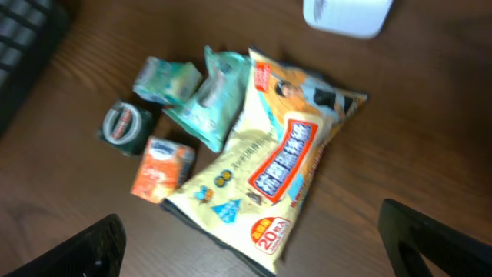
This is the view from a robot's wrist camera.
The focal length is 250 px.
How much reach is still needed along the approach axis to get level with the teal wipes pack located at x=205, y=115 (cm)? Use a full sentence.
Depth-wise, along the approach, the teal wipes pack located at x=205, y=115 lies in front of the fingers by 20.1 cm.
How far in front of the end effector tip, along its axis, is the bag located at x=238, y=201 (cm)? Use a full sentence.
The gripper's remaining advance to be level with the bag located at x=238, y=201 is 12.4 cm.
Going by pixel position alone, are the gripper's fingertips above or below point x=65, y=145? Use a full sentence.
In the photo, the gripper's fingertips are below point x=65, y=145.
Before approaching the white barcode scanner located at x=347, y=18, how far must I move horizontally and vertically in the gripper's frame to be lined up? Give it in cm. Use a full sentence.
The alignment correction needed for the white barcode scanner located at x=347, y=18 in gripper coordinates is 11.4 cm right and 7.7 cm up.
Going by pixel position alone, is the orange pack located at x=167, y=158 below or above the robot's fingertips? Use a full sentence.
In the photo, the orange pack located at x=167, y=158 is above the robot's fingertips.
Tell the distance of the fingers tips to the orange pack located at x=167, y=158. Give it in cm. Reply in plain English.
Straight-line range from the fingertips to the orange pack located at x=167, y=158: 21.4 cm.
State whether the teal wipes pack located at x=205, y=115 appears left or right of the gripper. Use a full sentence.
In this image, the teal wipes pack located at x=205, y=115 sits on the gripper's left.
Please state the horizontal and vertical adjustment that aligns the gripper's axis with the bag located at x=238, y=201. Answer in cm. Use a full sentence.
The sideways and vertical offset from the gripper's axis to the bag located at x=238, y=201 is 0.6 cm left and 8.7 cm down.
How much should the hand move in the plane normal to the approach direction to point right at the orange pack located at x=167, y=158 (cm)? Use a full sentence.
To center the orange pack located at x=167, y=158 on the tool axis, the gripper moves 8.9 cm left and 7.2 cm down.
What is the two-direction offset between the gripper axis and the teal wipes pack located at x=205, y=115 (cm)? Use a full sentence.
The alignment correction needed for the teal wipes pack located at x=205, y=115 in gripper coordinates is 4.5 cm left and 2.6 cm down.
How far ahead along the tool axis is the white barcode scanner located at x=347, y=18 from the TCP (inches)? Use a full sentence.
The along-axis distance from the fingertips to the white barcode scanner located at x=347, y=18 works out to 9.3 in.
